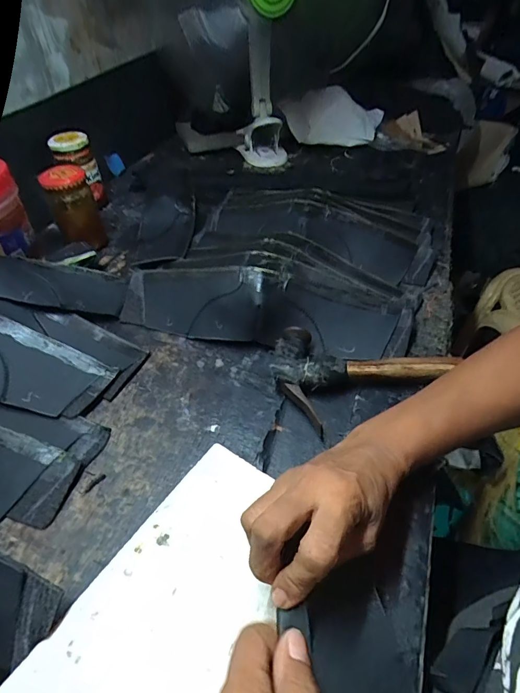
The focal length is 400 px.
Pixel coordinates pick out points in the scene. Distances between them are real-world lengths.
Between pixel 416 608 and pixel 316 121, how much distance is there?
31.98 inches

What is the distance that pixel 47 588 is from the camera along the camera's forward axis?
0.258 m

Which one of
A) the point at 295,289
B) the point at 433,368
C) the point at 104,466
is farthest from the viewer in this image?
the point at 295,289

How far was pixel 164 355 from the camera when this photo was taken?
17.79 inches

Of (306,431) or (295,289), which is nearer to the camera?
(306,431)

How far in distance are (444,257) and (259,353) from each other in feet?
1.061

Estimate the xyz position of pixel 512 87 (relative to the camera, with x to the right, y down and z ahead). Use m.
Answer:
(0.705, -0.722, 1.107)

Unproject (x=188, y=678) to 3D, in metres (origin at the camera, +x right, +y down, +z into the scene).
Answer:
(-0.043, 0.199, 0.238)

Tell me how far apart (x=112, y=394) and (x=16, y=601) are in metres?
0.193

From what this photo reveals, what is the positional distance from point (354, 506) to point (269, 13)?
0.668m

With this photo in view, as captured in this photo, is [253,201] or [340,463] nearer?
[340,463]

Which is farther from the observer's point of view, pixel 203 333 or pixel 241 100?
pixel 241 100

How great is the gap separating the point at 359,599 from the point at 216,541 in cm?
10.4

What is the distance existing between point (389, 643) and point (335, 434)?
0.164 metres

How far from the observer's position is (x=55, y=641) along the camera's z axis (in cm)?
25.2

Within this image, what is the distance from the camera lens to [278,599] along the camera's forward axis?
0.227 metres

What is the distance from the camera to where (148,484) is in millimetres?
345

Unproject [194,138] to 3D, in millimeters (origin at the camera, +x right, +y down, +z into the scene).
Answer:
(-137, -435, 831)

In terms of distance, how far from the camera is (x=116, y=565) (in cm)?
28.1

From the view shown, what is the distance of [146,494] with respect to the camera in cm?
33.9

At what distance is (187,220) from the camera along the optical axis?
0.619 m

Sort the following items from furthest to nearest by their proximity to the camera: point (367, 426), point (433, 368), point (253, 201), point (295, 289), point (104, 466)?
point (253, 201), point (295, 289), point (433, 368), point (104, 466), point (367, 426)

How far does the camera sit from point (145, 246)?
23.58 inches
